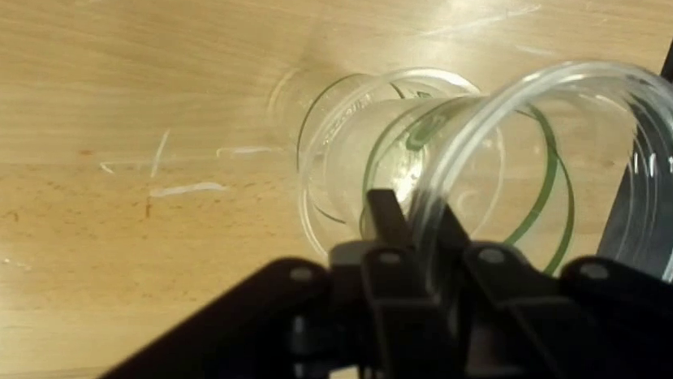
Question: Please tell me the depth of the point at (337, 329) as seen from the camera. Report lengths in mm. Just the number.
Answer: 120

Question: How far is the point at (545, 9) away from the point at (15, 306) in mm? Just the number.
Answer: 353

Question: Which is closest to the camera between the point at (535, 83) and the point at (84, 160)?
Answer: point at (535, 83)

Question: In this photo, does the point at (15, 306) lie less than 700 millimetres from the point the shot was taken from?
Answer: Yes.

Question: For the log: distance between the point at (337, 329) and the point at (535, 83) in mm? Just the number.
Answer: 90

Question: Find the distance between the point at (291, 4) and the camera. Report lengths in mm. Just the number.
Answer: 315

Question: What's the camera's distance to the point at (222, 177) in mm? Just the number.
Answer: 335

